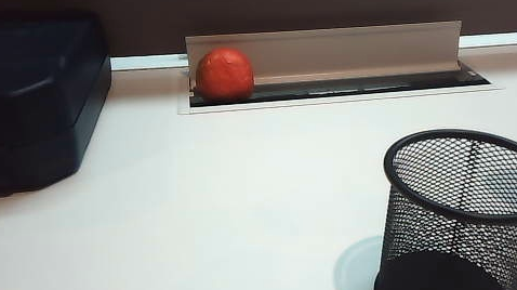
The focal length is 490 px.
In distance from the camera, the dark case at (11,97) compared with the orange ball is closer.
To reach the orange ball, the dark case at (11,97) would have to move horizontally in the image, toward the right.
